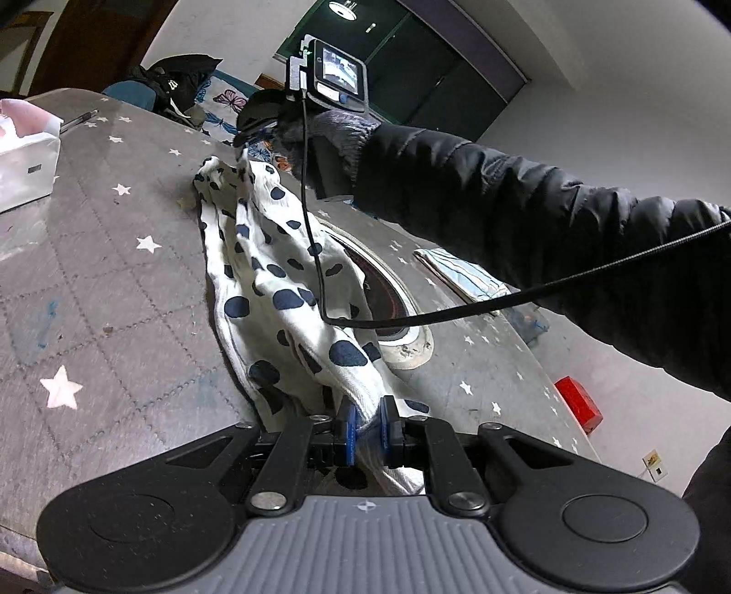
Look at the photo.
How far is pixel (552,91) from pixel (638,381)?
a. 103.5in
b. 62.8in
a. 103.5in
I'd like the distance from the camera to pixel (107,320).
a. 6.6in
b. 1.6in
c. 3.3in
a. 6.6in
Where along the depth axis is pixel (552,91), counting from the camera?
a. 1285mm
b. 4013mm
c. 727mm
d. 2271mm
d. 2271mm
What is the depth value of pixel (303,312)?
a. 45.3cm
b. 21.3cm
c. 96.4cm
b. 21.3cm
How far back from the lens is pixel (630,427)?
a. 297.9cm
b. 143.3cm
b. 143.3cm
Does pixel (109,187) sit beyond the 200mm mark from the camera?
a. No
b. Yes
b. Yes
